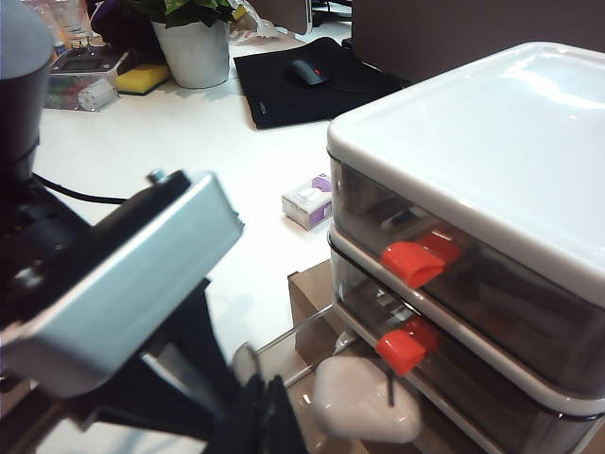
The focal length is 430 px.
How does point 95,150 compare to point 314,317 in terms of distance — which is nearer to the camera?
point 314,317

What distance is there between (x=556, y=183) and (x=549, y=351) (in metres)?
0.05

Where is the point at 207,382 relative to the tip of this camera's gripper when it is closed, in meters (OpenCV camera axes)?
(-0.035, 0.031, 0.093)

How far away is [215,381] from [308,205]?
334mm

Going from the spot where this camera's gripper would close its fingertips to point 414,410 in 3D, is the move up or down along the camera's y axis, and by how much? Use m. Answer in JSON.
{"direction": "down", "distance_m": 0.055}

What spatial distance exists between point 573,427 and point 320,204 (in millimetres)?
385

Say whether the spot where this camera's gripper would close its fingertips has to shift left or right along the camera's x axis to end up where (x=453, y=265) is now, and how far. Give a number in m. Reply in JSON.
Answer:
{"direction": "right", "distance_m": 0.059}

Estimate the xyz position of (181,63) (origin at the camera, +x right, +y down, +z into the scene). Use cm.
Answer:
(-25.6, -32.9, 87.8)

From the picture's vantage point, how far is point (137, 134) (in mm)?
755

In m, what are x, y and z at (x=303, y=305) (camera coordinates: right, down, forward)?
(-0.003, 0.060, 0.321)

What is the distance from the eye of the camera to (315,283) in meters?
0.32

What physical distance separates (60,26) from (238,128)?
74.6 cm

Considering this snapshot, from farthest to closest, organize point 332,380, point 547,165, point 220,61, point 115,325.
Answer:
point 220,61 → point 332,380 → point 547,165 → point 115,325

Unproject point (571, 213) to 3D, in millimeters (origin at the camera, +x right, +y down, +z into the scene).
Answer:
(76, -4, 124)

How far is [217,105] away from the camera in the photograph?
0.84 meters

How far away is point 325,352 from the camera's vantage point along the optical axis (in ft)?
1.03

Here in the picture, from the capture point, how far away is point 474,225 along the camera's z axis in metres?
0.13

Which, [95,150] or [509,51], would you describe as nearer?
[509,51]

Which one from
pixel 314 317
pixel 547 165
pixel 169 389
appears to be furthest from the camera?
pixel 314 317

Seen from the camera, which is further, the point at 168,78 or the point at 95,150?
the point at 168,78

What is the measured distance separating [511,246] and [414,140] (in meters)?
0.06

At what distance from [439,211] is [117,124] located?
0.78 m

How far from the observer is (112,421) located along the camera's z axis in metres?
0.17

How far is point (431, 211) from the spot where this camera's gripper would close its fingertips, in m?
0.08

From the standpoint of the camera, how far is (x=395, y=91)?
0.81 meters

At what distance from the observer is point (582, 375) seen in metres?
0.13

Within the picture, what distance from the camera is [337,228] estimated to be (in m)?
0.20
